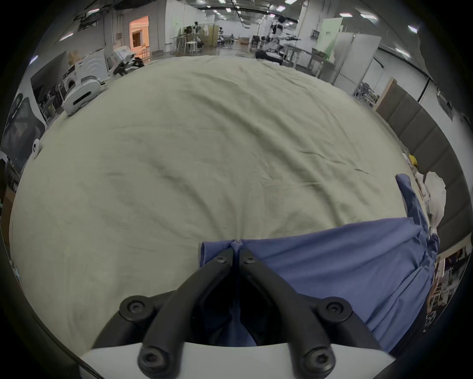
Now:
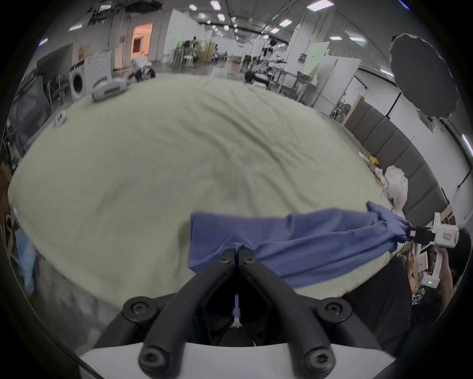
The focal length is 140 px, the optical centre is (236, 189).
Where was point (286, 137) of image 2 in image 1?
[344, 149]
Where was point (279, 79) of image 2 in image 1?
[293, 57]
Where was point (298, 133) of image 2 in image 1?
[351, 135]
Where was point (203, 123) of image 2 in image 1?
[186, 140]
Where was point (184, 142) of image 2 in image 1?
[138, 215]
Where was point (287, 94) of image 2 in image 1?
[303, 72]
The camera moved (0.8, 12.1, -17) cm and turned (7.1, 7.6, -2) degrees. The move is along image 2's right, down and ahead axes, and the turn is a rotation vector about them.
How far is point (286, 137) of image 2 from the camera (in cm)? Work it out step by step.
In image 1: (344, 149)
Lens distortion: too large to triangulate
Depth by eye ≈ 38.4 cm
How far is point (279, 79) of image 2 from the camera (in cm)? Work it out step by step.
In image 1: (293, 57)
Lens distortion: too large to triangulate
Depth by eye ≈ 319.4 cm
